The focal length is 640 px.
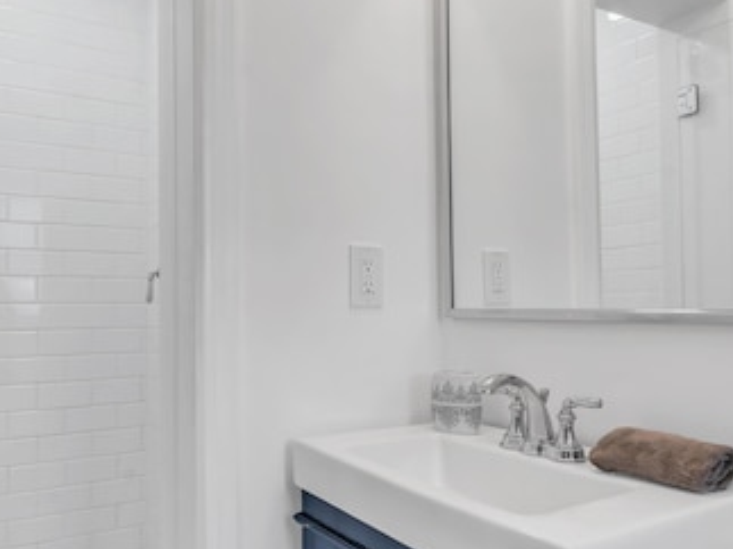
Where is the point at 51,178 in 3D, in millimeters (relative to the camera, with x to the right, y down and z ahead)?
(-1083, -326, 2155)

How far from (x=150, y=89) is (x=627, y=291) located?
74.2 inches

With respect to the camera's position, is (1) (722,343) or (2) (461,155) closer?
(1) (722,343)

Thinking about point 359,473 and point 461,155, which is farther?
point 461,155

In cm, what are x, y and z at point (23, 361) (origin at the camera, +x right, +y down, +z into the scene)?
(-115, 29, 207)

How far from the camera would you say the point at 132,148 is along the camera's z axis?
231cm

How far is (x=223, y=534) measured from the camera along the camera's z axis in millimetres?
1118

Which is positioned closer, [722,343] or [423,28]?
[722,343]

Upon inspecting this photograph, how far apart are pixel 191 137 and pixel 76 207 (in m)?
1.17

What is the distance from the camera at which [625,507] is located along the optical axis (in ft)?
2.63

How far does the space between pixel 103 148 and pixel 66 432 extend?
1.00 meters

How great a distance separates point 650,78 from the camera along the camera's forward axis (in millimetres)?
1049

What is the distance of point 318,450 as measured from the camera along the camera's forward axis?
1092 mm

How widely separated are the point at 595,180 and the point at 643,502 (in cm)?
55

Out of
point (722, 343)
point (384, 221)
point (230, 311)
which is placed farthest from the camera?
point (384, 221)

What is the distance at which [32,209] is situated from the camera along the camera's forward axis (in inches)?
83.4

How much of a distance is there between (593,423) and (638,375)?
13 centimetres

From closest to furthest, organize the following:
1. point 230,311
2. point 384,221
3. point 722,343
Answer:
point 722,343 < point 230,311 < point 384,221

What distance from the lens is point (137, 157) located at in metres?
2.32

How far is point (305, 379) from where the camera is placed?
122 cm

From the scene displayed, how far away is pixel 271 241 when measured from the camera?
47.2 inches

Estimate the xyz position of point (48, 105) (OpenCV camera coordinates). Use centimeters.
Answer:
(-109, -57, 217)

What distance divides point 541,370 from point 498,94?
0.55 meters
